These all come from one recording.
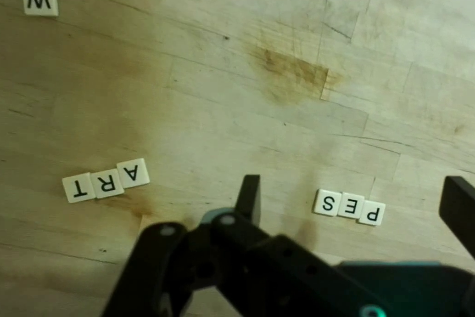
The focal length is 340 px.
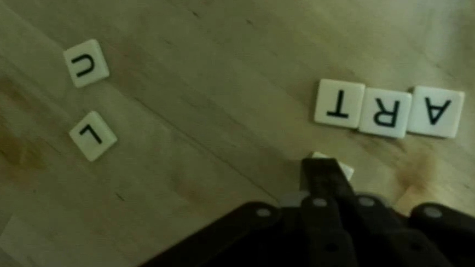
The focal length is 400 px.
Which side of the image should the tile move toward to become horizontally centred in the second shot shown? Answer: left
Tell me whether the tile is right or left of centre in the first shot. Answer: left
